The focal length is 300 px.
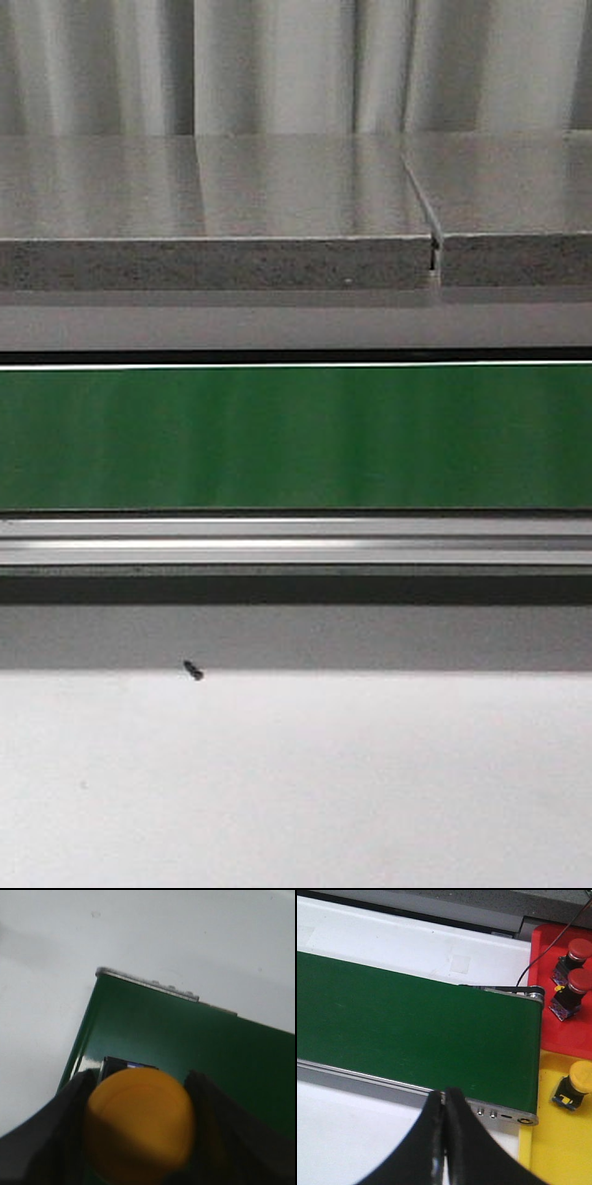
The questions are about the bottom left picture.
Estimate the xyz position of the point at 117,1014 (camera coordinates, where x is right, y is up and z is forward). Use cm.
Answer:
(-2.2, 1.7, 21.9)

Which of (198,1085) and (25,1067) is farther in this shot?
(25,1067)

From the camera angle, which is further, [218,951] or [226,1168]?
[218,951]

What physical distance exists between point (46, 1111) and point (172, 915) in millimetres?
275

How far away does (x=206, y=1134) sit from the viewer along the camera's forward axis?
0.10 metres

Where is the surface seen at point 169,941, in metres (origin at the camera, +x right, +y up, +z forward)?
(0.023, 0.100, 0.309)

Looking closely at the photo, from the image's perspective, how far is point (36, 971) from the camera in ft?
0.92

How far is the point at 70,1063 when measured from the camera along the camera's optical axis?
0.21 m

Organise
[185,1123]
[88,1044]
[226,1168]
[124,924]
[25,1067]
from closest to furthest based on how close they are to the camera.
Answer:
[226,1168] → [185,1123] → [88,1044] → [25,1067] → [124,924]

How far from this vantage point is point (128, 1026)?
21.9 cm

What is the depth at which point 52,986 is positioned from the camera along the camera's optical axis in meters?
0.28

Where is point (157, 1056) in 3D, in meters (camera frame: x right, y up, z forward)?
(0.007, -0.014, 0.220)

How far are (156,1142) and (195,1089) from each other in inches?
1.05

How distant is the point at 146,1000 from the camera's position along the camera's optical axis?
22.4 centimetres

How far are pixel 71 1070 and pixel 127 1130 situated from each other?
11.8 centimetres

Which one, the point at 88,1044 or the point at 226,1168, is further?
the point at 88,1044

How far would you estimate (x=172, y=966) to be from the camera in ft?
1.00

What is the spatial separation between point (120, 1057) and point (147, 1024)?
31 mm

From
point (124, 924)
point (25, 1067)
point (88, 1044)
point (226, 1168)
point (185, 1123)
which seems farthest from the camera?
point (124, 924)

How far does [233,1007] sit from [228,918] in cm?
10.0

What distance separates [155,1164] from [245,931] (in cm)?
29.1

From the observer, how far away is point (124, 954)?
0.30 m

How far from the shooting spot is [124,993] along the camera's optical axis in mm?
222
